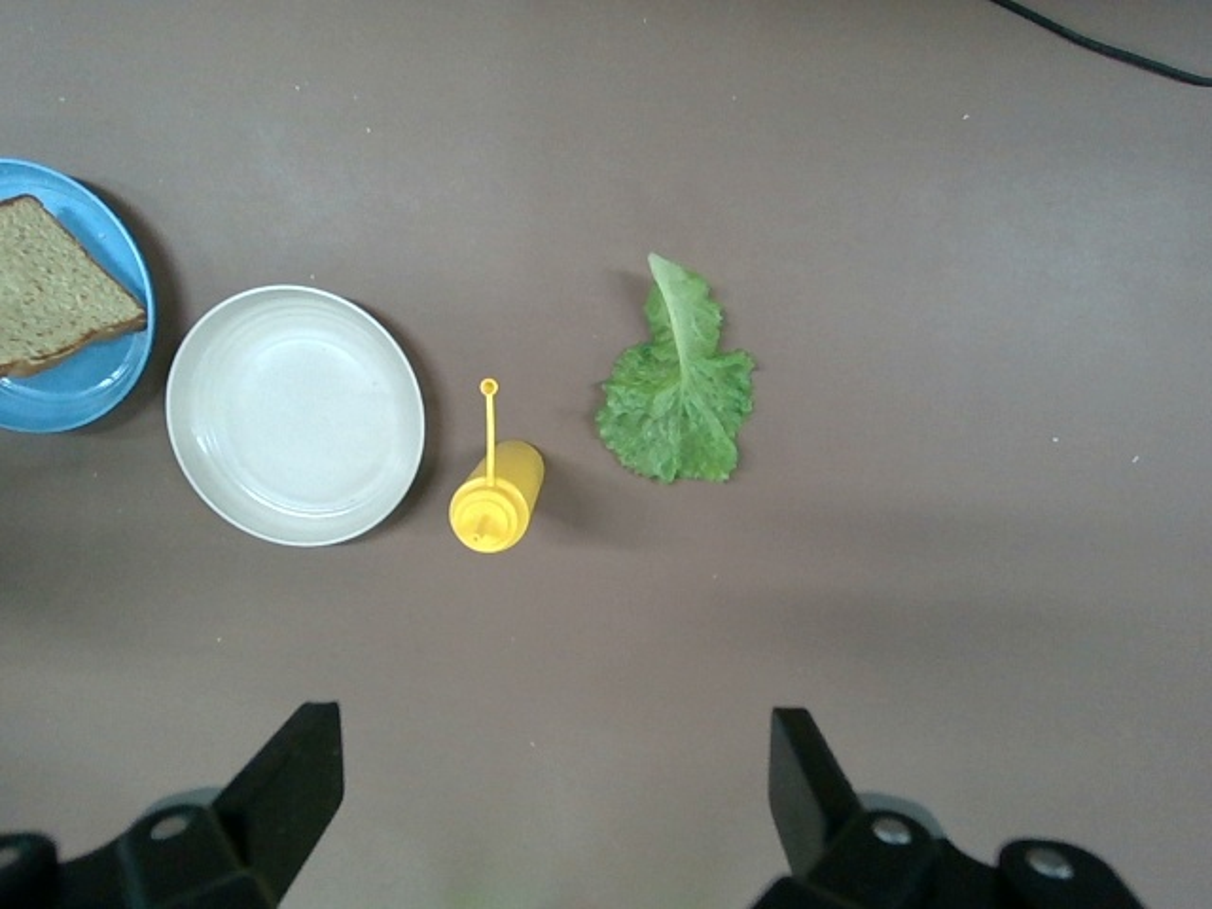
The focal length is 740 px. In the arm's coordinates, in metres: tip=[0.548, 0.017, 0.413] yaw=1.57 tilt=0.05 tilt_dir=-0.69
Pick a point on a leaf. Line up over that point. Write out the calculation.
Leaf: pixel (678, 396)
Going straight down, the gripper lands at: (609, 450)
Gap right in the image ≈ 0.053 m
Gap up in the image ≈ 0.043 m
Image right, in the arm's axes = (cos(yaw), sin(yaw)) = (cos(1.57), sin(1.57)) = (0.001, 1.000)
Image up, in the arm's axes = (-sin(yaw), cos(yaw)) = (-1.000, 0.001)
Move = gap right * image right + gap up * image up = 0.053 * (0.001, 1.000) + 0.043 * (-1.000, 0.001) = (-0.043, 0.053) m
New position = tip + move = (0.548, 0.017) + (-0.043, 0.053) = (0.505, 0.070) m
Length of the move = sqrt((-0.043)^2 + 0.053^2) = 0.068 m
Lined up before the move (within 0.02 m)? 0.068 >= 0.02, so no
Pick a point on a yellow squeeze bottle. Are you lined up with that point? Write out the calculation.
Yellow squeeze bottle: pixel (495, 502)
Going straight down, the gripper lands at: (609, 450)
Gap right in the image ≈ -0.063 m
Gap up in the image ≈ -0.009 m
Image right, in the arm's axes = (cos(yaw), sin(yaw)) = (cos(1.57), sin(1.57)) = (0.001, 1.000)
Image up, in the arm's axes = (-sin(yaw), cos(yaw)) = (-1.000, 0.001)
Move = gap right * image right + gap up * image up = -0.063 * (0.001, 1.000) + (-0.009) * (-1.000, 0.001) = (0.009, -0.063) m
New position = tip + move = (0.548, 0.017) + (0.009, -0.063) = (0.557, -0.046) m
Length of the move = sqrt(0.009^2 + (-0.063)^2) = 0.064 m
Lined up (within 0.02 m)? 0.064 >= 0.02, so no
